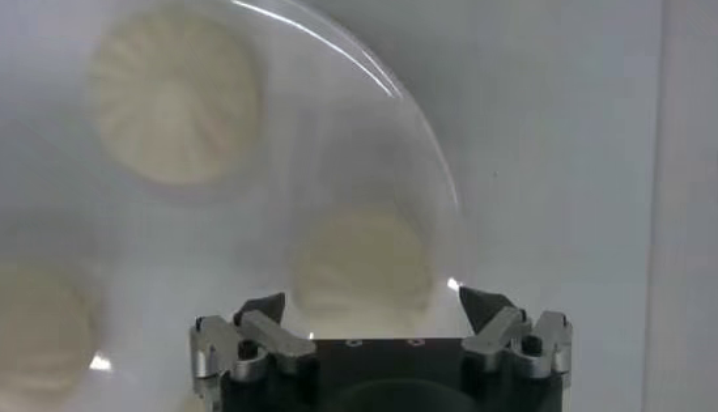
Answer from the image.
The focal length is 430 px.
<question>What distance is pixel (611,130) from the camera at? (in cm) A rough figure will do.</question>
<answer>32 cm, roughly.</answer>
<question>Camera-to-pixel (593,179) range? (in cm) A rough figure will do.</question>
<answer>Close to 32 cm.</answer>
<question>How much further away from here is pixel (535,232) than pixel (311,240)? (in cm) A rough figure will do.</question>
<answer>6 cm.</answer>
